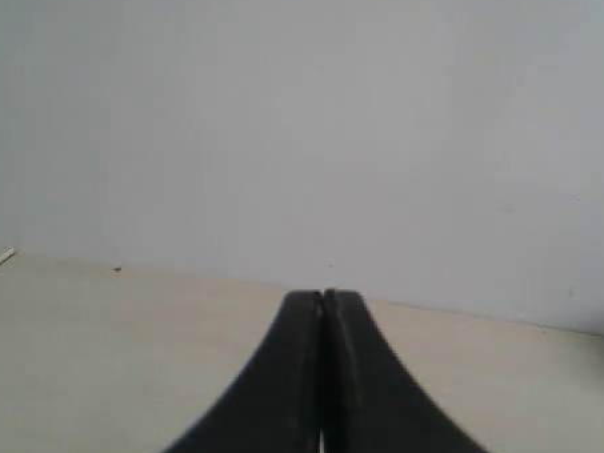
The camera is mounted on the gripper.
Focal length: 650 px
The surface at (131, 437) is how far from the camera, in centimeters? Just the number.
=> 48.7
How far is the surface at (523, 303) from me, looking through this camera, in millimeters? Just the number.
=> 706
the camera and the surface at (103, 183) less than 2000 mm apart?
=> yep
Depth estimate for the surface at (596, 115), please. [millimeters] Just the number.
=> 617
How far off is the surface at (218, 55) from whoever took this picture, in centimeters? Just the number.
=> 63.7
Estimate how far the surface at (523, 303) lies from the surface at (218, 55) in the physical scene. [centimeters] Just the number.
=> 41.1
